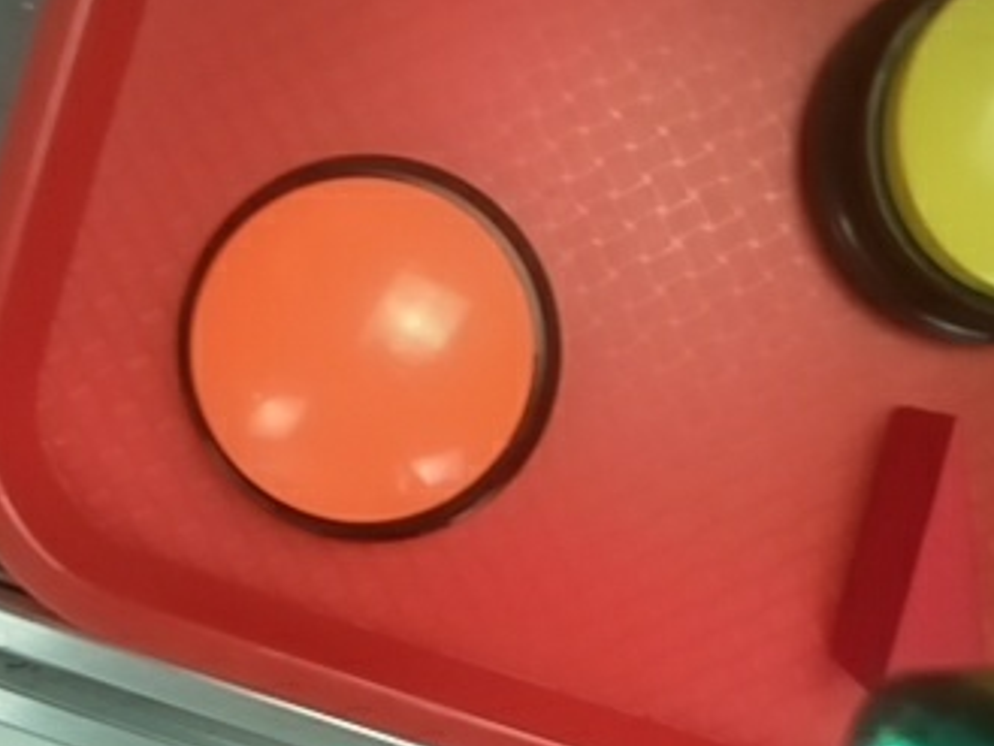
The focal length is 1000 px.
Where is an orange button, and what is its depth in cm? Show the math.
Position in the image: (373, 330)
Edge pixels: (370, 161), (370, 533)
Size in pixels = 533 − 161 = 372 px
Real size ≈ 7.6 cm
Distance from the camera = focal length × real size / size in pixels = 1000 × 7.6 / 372 = 20.4 cm
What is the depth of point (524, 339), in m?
0.201
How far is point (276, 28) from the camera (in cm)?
22.3
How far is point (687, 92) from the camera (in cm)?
22.7
